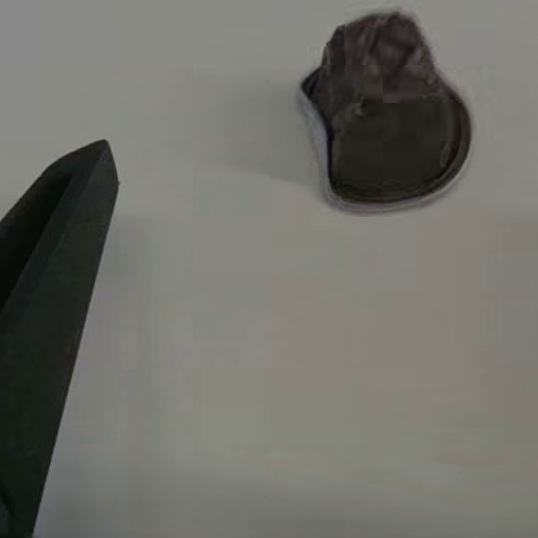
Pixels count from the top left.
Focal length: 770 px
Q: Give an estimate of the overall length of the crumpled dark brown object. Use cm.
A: 3.7
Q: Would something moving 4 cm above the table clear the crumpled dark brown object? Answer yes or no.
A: yes
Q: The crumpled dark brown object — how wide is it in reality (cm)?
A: 2.4
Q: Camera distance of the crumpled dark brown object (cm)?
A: 13.6
